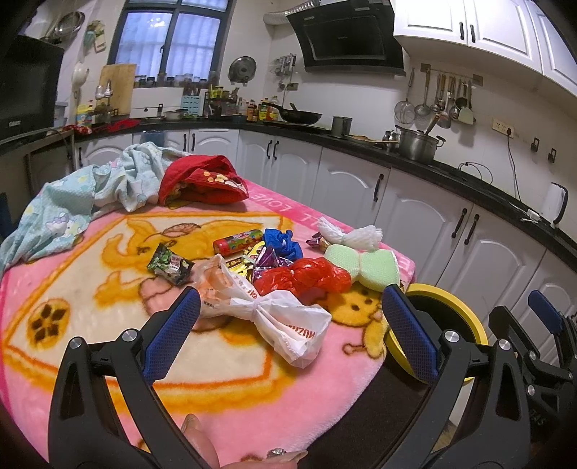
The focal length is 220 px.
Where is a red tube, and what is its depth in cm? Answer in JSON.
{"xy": [238, 242], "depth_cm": 37.0}
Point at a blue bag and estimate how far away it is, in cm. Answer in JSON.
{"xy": [283, 244], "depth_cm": 38.8}
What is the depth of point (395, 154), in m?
0.968
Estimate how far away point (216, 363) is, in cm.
19.5
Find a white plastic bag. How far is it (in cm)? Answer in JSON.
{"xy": [274, 318], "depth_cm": 22.2}
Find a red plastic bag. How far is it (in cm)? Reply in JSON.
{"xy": [307, 278], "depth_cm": 28.1}
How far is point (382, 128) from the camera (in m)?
1.315
